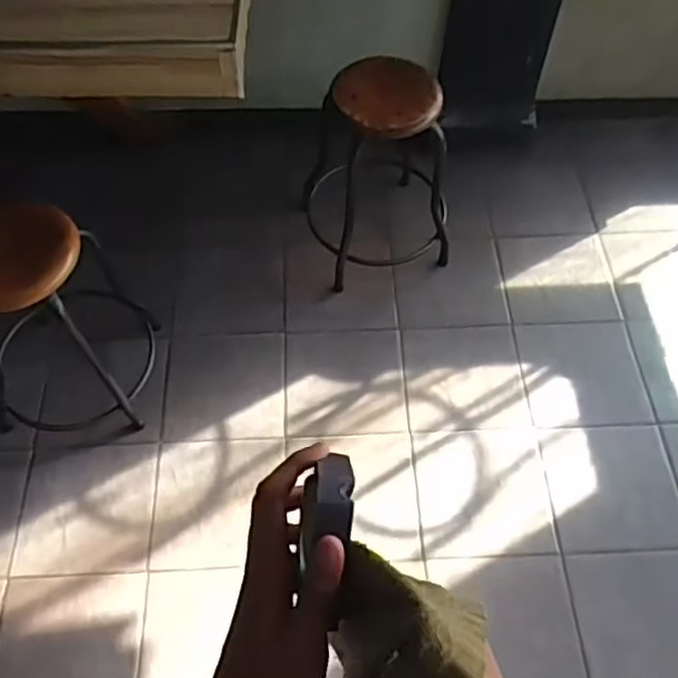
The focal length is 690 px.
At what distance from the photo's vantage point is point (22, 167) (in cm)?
175.9

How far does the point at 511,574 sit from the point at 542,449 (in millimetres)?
299

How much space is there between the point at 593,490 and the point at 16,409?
1.33m

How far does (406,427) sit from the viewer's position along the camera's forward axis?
163.5 cm

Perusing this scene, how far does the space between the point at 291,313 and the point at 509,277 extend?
587 mm

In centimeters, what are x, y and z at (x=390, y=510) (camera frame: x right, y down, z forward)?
(11.5, 38.1, 153.8)

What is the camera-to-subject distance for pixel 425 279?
1828 millimetres

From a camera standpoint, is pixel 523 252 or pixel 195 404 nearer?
pixel 195 404

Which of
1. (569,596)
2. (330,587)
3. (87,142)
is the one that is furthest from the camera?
(87,142)

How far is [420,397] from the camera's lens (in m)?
1.67

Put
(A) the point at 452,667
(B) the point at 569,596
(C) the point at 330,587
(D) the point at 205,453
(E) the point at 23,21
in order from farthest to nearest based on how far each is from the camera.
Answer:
(D) the point at 205,453, (B) the point at 569,596, (E) the point at 23,21, (C) the point at 330,587, (A) the point at 452,667

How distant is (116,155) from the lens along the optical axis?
182.9cm

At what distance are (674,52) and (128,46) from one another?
146.6 centimetres

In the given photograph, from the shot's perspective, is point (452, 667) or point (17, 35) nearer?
point (452, 667)

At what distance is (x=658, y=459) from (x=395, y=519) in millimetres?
625

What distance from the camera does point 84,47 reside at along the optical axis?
1268mm

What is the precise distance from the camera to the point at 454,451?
5.262 ft

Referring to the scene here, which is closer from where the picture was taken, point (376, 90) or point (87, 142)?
point (376, 90)

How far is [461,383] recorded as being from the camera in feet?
5.52

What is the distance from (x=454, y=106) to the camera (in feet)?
6.26

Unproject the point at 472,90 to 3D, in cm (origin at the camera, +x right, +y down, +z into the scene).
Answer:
(36.3, -67.7, 188.6)

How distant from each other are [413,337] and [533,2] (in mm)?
893

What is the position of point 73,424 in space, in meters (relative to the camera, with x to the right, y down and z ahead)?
(-0.616, 0.198, 1.602)
